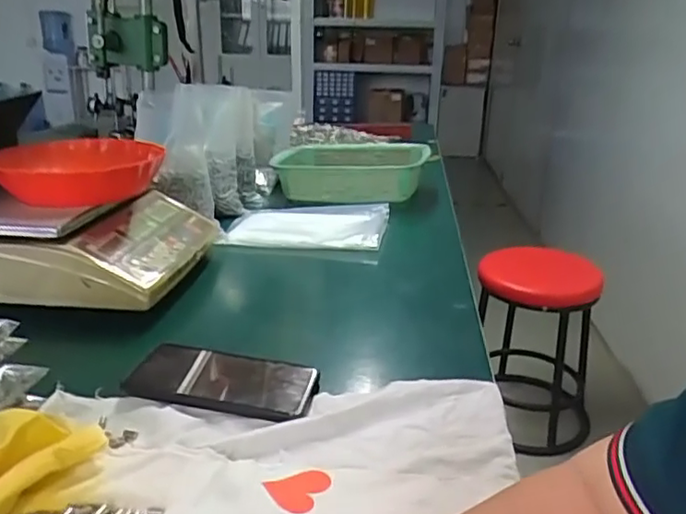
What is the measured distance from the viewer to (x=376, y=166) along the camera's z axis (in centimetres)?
109.6

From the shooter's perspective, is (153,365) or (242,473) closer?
(242,473)

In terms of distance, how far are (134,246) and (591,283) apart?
1.166 m

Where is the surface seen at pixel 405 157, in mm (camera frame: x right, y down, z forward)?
(119, -191, 1137)

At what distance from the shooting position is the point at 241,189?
3.690ft

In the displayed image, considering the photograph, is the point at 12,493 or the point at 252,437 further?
the point at 252,437

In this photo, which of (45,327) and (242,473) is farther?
(45,327)

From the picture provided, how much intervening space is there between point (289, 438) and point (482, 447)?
150 millimetres

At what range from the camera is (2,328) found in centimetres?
46.2

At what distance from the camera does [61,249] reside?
2.108 ft

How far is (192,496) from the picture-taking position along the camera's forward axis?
1.343 feet

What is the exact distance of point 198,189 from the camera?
0.932 metres

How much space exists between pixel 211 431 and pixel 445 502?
0.193 m

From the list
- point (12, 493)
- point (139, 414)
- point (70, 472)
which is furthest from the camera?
point (139, 414)

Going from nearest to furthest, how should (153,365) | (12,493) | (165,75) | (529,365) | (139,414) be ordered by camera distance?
1. (12,493)
2. (139,414)
3. (153,365)
4. (165,75)
5. (529,365)

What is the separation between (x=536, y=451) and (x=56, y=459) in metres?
1.445

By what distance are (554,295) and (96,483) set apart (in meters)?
1.280

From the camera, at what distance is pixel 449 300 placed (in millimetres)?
718

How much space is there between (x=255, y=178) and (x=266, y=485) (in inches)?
32.74

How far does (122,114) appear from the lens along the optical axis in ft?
5.128

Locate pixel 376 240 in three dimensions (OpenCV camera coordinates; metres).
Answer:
(0.049, -0.024, 0.876)

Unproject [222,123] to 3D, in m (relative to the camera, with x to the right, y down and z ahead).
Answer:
(-0.221, -0.245, 1.095)

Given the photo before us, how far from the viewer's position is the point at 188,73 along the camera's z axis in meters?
1.914
